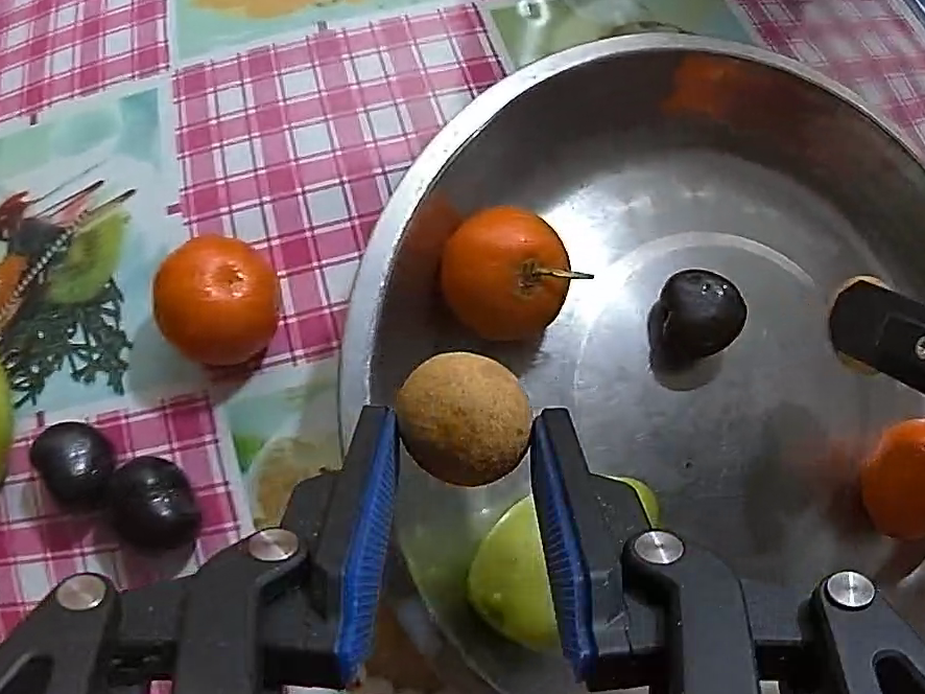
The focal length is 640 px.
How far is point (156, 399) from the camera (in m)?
0.17
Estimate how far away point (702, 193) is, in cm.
21.4
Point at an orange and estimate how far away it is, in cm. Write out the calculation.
Position in the image: (216, 300)
Opposite edges: (216, 234), (216, 366)
Apparent size = 366 - 234 = 132 px
True size ≈ 3.6 cm
Distance = focal length * true size / apparent size = 640 * 3.6 / 132 = 17.5 cm
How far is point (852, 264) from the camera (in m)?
0.21
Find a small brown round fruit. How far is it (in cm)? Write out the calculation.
Position in the image: (466, 417)
Opposite edges: (436, 355), (493, 481)
Apparent size = sqrt((493 - 436)^2 + (481 - 355)^2) = 138 px
True size ≈ 2.7 cm
Distance = focal length * true size / apparent size = 640 * 2.7 / 138 = 12.5 cm
